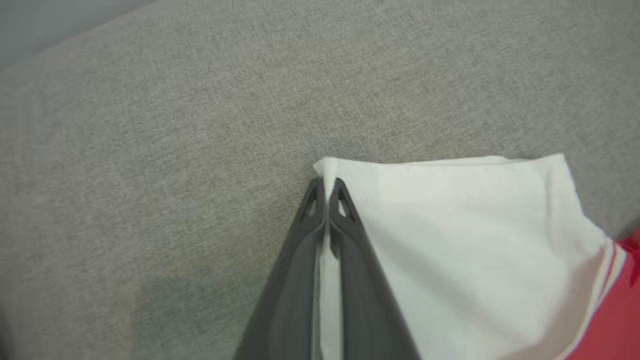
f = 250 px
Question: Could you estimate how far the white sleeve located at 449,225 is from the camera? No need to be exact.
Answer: Roughly 11 cm from the viewpoint.

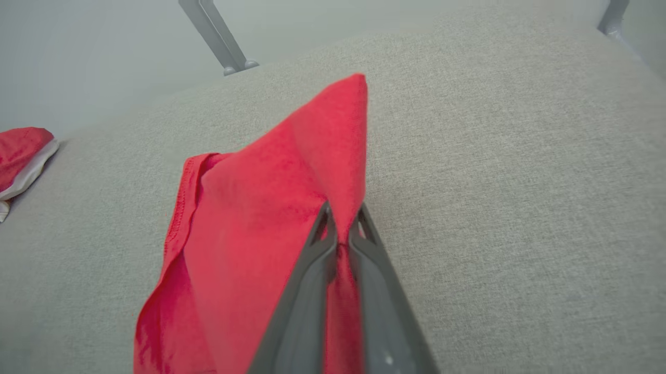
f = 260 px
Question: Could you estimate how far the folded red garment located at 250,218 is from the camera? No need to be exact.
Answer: Roughly 14 cm from the viewpoint.

